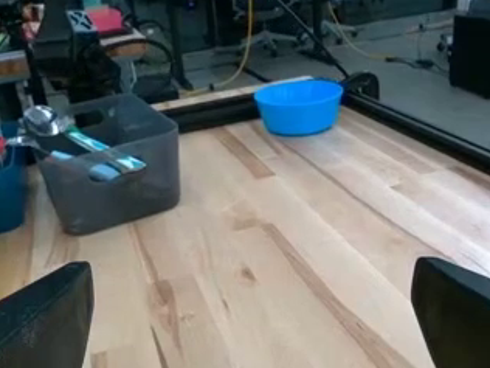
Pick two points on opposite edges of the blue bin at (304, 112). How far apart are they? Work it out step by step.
Actual size ~ 10.4 cm
Opposite edges: (259, 112), (338, 104)
Size in pixels = sqrt((338 - 259)**2 + (112 - 104)**2) = 79 px
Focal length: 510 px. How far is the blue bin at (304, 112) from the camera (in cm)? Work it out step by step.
Distance from the camera = focal length * actual size / size in pixels = 510 * 10.4 / 79 = 67.1 cm
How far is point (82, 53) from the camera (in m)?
0.62
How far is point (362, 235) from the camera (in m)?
0.44
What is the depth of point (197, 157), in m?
0.64
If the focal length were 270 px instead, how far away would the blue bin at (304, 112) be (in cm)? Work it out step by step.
Distance from the camera = focal length * actual size / size in pixels = 270 * 10.4 / 79 = 35.5 cm
